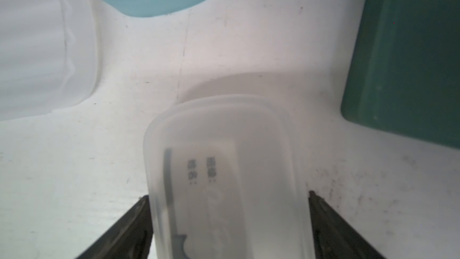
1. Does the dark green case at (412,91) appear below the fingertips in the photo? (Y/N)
N.
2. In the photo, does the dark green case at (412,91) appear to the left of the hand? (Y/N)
N.
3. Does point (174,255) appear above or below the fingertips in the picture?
Below.
